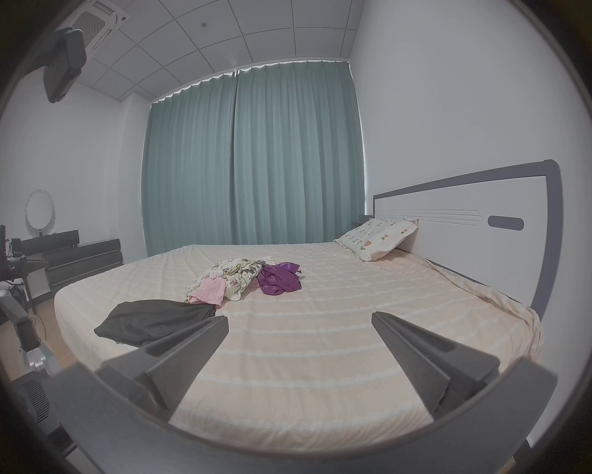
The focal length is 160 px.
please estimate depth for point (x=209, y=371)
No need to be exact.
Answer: 0.2 m.
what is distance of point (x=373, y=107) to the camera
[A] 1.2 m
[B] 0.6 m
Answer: [A]
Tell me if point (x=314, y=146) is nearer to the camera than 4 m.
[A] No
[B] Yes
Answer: [B]
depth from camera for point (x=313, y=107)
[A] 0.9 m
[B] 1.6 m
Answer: [B]
